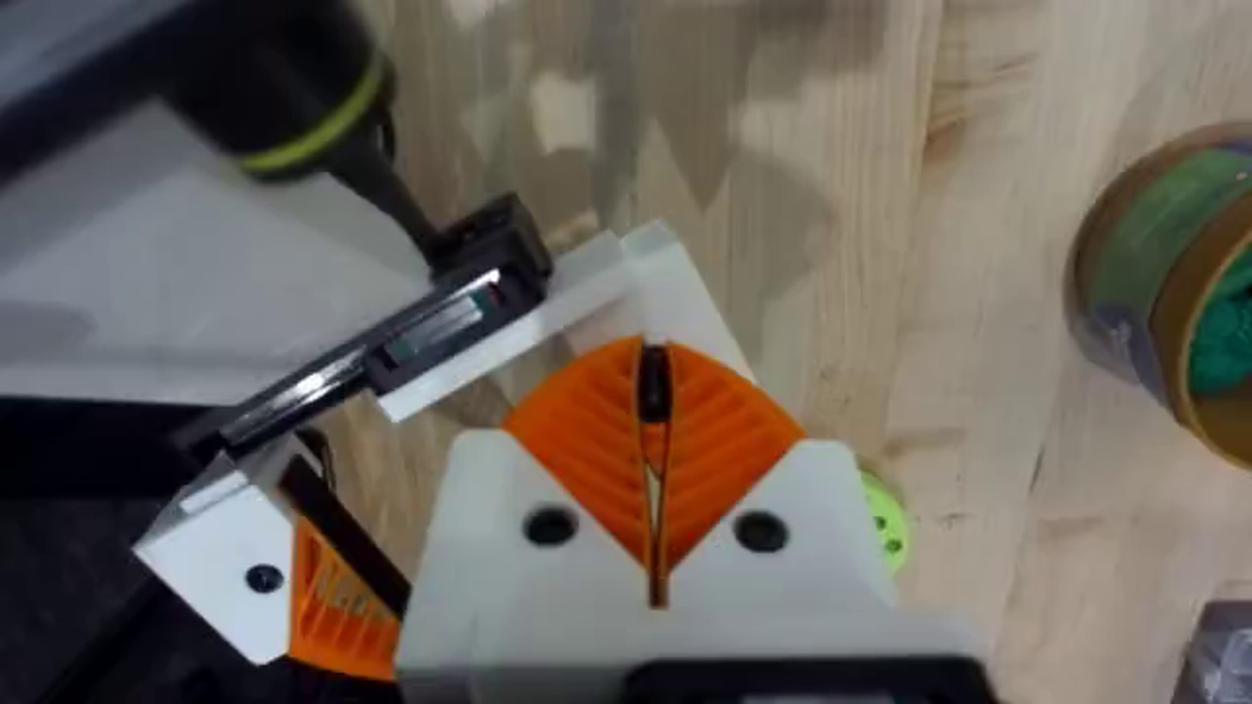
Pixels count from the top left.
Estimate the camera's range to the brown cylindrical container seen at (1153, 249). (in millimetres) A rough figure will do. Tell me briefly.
The depth is 293 mm.
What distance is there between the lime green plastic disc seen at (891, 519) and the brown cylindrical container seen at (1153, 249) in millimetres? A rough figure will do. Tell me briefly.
~189 mm
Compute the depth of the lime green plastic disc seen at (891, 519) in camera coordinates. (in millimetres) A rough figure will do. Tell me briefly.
Estimated at 402 mm.
